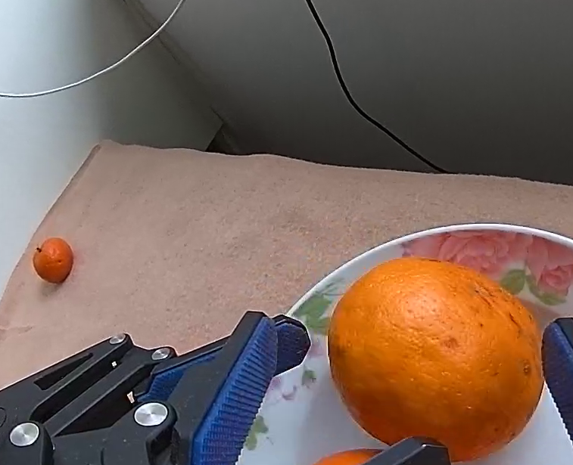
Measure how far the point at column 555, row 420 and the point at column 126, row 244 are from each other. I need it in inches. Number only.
12.6

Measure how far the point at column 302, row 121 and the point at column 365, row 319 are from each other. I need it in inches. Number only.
16.1

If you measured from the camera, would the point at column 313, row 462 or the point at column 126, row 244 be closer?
point at column 313, row 462

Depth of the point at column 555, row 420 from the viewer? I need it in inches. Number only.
5.5

